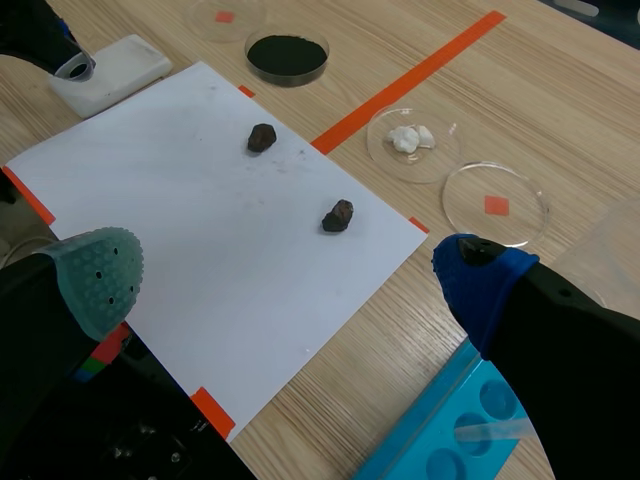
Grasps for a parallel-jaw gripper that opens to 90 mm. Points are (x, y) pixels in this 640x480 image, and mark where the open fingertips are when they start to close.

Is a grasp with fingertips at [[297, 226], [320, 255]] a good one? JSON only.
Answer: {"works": false, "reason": "misses"}

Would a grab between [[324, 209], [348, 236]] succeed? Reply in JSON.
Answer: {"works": true}

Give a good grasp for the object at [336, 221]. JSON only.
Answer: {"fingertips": [[323, 205], [356, 237]]}

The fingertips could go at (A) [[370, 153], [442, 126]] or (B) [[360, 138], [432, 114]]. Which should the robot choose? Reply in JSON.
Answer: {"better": "A", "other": "slips"}

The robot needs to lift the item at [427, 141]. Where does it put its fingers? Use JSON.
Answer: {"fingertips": [[397, 123], [424, 161]]}

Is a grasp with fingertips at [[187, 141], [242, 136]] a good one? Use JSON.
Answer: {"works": false, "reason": "misses"}

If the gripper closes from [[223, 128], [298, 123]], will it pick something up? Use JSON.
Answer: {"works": false, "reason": "slips"}

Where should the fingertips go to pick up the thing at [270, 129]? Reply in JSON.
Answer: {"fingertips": [[235, 142], [288, 137]]}

